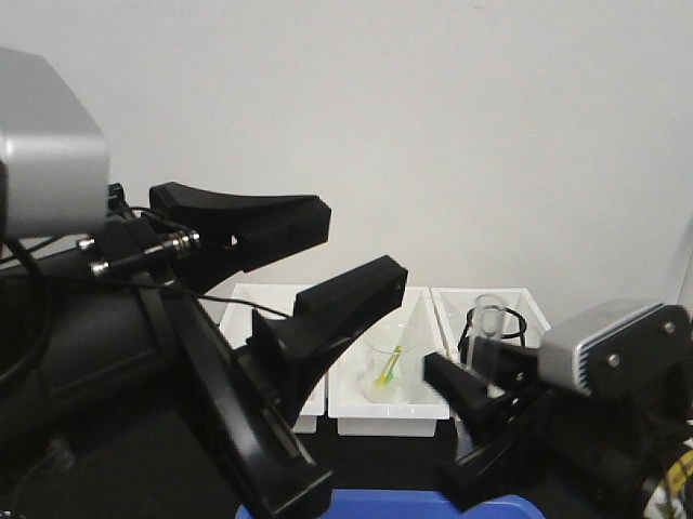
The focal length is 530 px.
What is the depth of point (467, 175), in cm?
84.4
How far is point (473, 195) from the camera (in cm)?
85.7
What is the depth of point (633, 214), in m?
0.870
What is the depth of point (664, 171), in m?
0.839
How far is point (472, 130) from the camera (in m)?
0.815
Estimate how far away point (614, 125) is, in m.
0.812
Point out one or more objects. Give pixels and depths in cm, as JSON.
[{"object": "glass beaker in middle bin", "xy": [389, 385], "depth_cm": 80.1}]
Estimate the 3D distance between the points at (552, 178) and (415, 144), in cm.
23.1
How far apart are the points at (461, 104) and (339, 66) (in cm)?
19.2
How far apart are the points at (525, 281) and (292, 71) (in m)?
0.520
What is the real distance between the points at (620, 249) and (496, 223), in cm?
21.9
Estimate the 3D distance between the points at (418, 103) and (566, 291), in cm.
42.5
